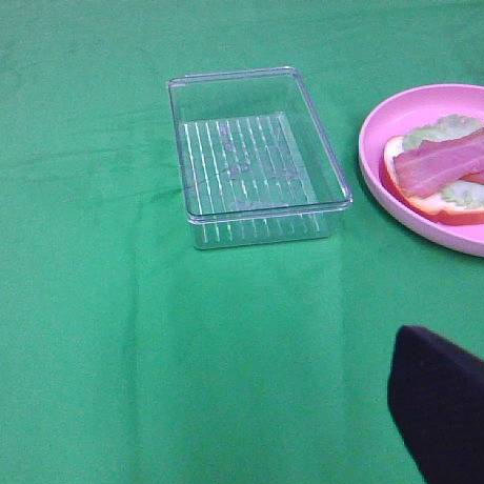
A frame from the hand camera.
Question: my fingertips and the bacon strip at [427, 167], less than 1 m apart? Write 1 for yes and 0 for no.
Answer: 1

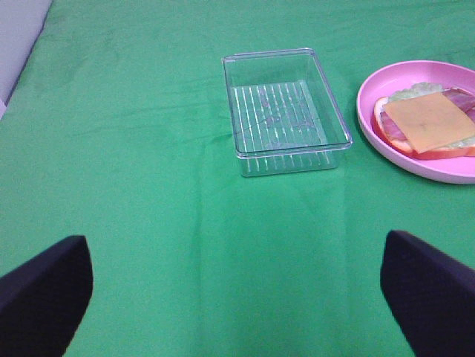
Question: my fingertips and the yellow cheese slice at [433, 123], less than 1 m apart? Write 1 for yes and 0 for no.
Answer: 1

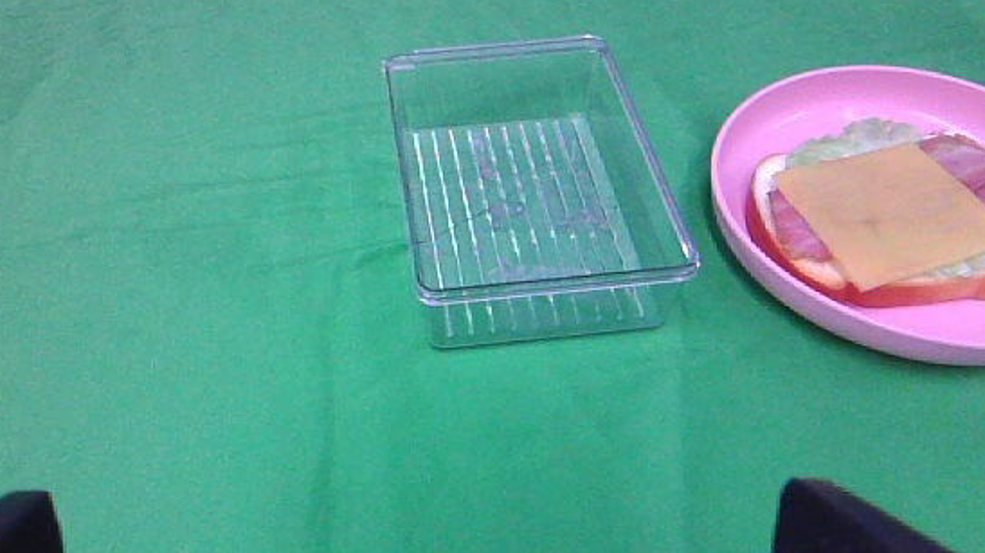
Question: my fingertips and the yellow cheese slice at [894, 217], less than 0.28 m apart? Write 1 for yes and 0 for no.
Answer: 0

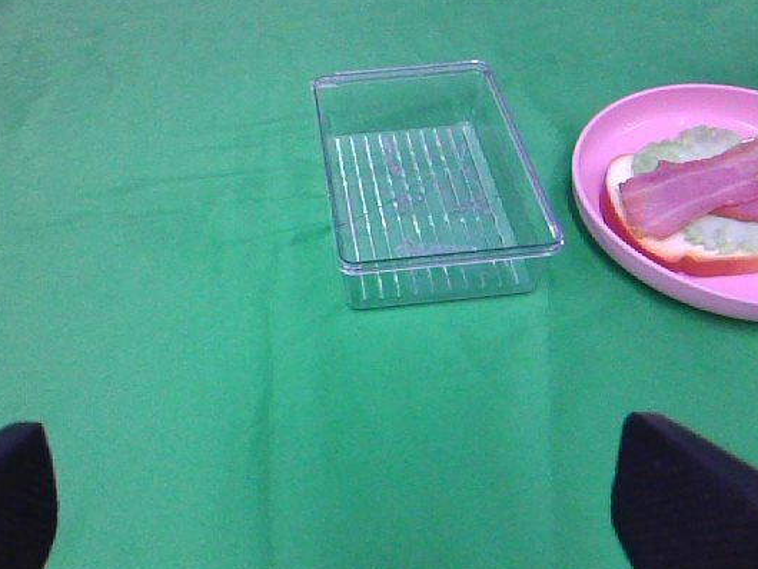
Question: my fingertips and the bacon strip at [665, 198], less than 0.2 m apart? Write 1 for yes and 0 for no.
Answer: 0

